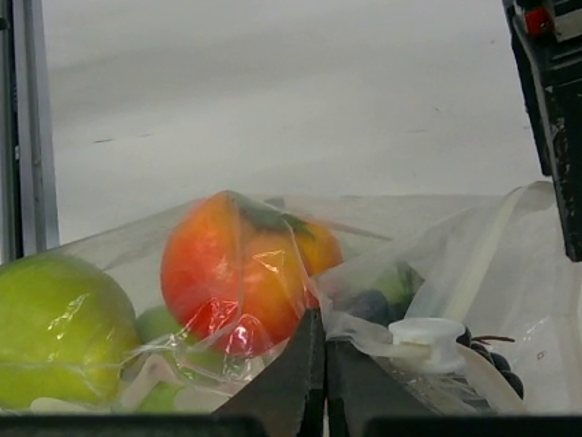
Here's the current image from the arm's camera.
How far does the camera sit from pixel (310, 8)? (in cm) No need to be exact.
It's about 55 cm away.
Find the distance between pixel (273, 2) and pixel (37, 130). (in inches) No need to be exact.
~10 in
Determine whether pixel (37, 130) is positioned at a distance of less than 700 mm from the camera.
Yep
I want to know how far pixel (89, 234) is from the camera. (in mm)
About 439 mm.
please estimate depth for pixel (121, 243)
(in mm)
Roughly 426 mm.
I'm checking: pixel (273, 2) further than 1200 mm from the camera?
Nope
